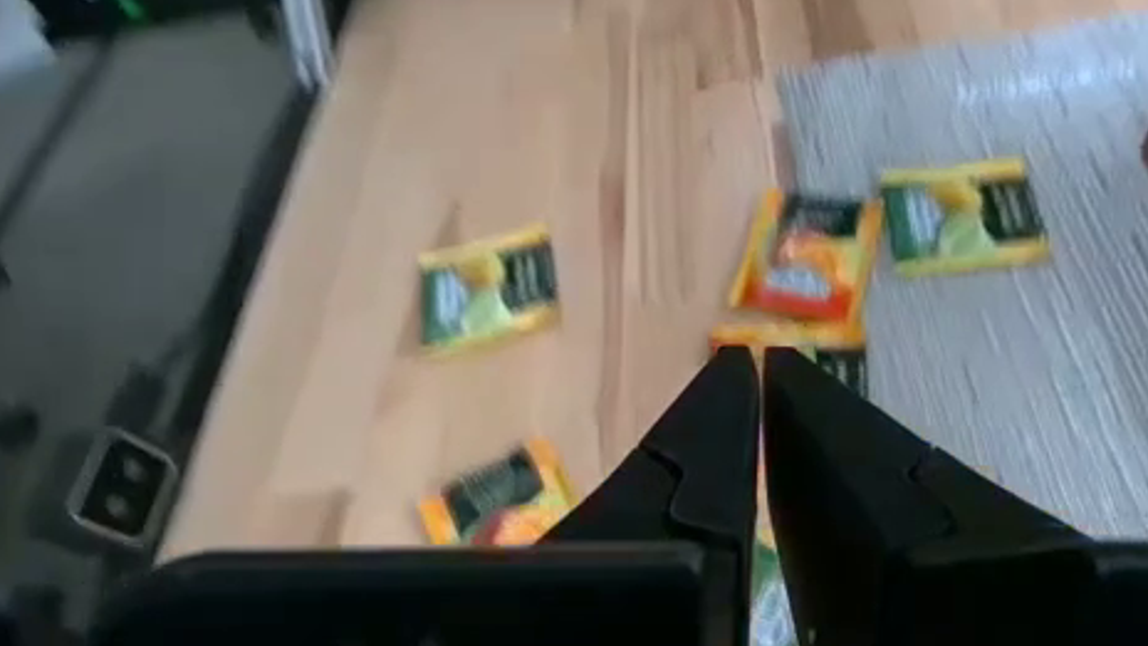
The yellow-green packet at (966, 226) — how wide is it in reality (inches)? approx. 2.9 inches
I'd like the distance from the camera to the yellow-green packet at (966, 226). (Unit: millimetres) approx. 405 millimetres
